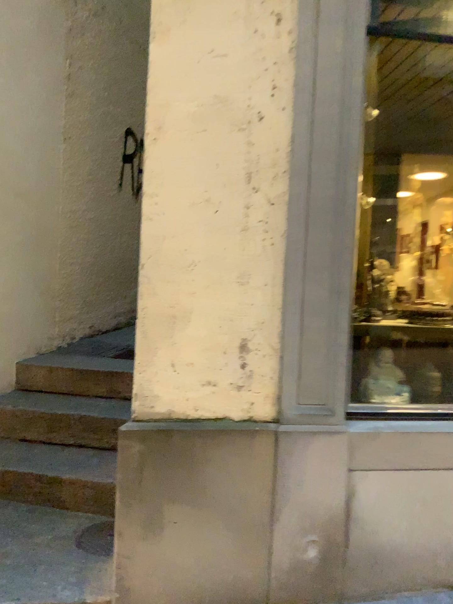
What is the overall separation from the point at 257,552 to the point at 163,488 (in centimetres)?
41

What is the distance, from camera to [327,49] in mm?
1743

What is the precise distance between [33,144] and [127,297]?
1697mm

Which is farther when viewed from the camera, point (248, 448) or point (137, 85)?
point (137, 85)

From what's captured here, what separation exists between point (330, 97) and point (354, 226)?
0.46m

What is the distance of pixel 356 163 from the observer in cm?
177

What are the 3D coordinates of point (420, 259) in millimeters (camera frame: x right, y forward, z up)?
(1033, 2668, 191)

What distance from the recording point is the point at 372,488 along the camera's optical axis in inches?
71.1

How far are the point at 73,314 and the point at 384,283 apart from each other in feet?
7.54

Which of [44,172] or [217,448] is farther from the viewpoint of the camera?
[44,172]

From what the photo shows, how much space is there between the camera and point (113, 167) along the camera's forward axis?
407cm

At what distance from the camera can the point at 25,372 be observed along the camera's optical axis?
10.1 ft

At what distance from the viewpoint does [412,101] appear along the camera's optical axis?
4.04m

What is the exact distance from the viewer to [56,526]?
88.2 inches

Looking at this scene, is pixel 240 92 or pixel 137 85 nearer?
pixel 240 92

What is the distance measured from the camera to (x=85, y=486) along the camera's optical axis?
239 centimetres

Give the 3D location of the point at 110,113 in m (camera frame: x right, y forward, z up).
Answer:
(-0.90, 3.95, 1.43)

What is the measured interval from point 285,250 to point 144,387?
675mm

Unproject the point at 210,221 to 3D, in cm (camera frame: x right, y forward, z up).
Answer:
(-5, 174, 25)

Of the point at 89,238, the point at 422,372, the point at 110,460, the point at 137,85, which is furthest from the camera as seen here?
the point at 137,85

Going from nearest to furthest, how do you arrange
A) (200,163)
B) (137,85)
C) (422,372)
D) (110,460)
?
(200,163) < (422,372) < (110,460) < (137,85)

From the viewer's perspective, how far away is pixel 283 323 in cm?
177

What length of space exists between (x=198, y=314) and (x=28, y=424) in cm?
160
